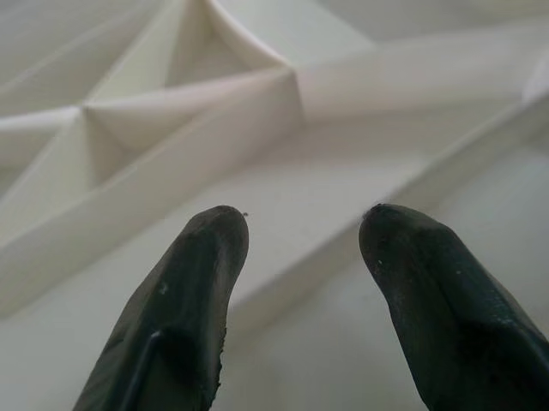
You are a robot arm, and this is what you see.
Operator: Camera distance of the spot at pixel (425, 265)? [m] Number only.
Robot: 0.067
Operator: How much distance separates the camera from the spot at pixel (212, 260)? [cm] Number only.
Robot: 7.1
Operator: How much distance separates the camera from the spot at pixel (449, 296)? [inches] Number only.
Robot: 2.4
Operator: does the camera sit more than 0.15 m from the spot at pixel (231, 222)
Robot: No.
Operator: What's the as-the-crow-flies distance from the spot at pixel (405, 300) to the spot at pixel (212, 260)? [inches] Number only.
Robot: 1.7
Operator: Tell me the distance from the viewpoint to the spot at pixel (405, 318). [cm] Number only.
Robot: 7.6
